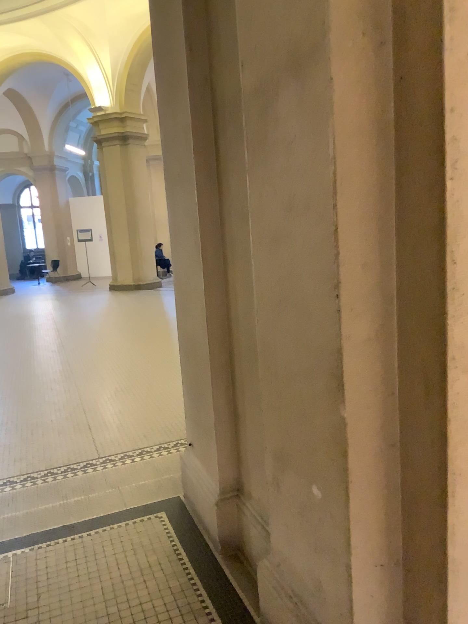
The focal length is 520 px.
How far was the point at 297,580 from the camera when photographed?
1.70 metres

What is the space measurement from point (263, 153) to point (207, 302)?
34.4 inches

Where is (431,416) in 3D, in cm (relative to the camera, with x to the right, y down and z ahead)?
(49, 28, 128)

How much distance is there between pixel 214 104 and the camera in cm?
219

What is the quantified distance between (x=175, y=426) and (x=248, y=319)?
215cm

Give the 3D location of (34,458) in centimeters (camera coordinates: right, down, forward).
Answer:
(-138, 106, 359)

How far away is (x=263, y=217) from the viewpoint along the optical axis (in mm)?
1655

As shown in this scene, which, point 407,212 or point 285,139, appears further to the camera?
point 285,139

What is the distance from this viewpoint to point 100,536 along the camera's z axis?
261 centimetres

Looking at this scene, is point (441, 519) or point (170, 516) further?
point (170, 516)

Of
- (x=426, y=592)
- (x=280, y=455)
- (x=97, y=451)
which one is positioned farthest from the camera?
(x=97, y=451)

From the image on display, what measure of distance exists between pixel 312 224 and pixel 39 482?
264 centimetres

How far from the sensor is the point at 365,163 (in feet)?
4.22

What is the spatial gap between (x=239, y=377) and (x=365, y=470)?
970 millimetres

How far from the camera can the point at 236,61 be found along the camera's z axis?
1.78m

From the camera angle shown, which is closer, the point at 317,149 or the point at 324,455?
the point at 317,149

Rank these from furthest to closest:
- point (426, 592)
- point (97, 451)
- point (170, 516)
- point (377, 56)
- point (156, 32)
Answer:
point (97, 451) > point (170, 516) > point (156, 32) > point (426, 592) > point (377, 56)

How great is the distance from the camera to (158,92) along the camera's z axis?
253 cm

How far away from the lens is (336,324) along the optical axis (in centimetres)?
135

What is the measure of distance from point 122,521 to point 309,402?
5.54ft

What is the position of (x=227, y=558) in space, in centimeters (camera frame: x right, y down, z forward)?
(-3, 117, 240)

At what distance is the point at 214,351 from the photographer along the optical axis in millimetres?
2354

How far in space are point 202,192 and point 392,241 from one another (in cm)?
112
